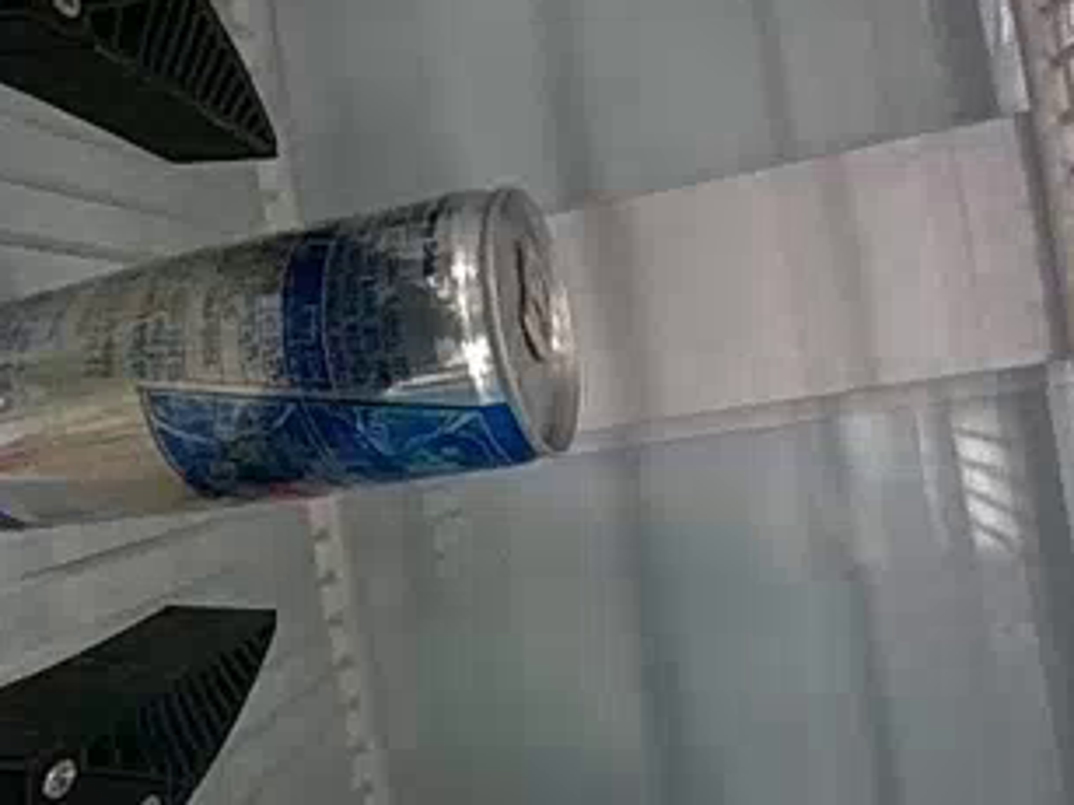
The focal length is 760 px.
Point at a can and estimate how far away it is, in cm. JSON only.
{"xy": [323, 358], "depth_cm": 12.7}
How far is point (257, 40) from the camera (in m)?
0.317
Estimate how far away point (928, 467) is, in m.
0.277
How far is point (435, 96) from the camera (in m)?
0.317
